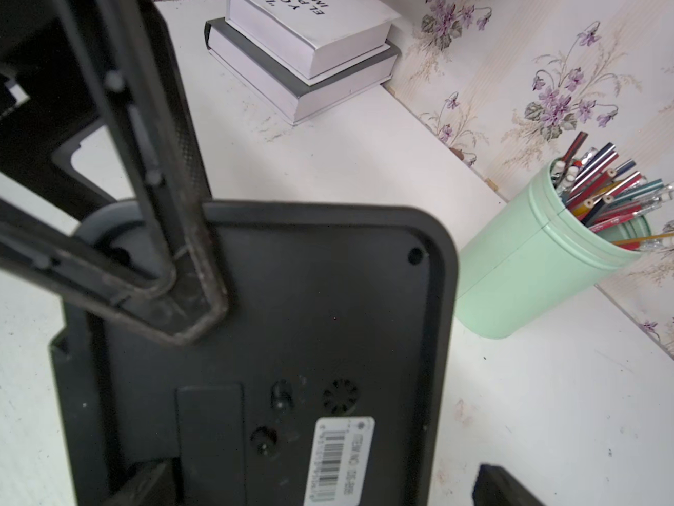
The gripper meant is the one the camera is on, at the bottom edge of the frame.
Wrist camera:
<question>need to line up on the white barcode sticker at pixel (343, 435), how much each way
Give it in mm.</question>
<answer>7 mm right and 7 mm up.</answer>
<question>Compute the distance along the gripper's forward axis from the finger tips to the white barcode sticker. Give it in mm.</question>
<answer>Roughly 9 mm.</answer>
